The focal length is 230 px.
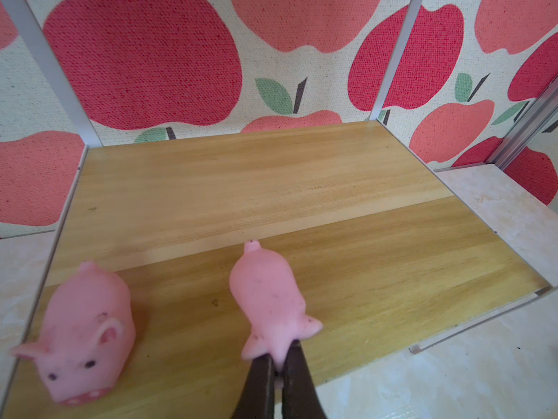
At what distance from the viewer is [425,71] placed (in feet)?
1.171

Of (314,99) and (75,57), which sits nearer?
(75,57)

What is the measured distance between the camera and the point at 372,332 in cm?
12.5

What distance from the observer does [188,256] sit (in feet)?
0.464

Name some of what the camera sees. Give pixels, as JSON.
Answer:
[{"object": "pink pig", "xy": [266, 293]}]

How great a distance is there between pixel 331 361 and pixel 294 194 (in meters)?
0.105

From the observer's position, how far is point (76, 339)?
8.7cm

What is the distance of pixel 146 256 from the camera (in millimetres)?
138

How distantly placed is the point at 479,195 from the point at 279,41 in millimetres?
462

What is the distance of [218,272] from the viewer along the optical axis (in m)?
0.137

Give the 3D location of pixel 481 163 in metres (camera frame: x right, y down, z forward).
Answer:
(0.497, -0.106, 0.575)

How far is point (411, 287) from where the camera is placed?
143mm

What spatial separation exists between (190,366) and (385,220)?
149 millimetres

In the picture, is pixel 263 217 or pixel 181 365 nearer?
pixel 181 365

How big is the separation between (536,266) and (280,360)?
19.41 inches

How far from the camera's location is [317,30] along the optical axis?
27.4 cm

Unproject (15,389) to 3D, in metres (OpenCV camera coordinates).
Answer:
(-0.108, 0.069, 0.097)

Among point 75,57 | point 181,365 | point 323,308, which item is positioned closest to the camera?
point 181,365
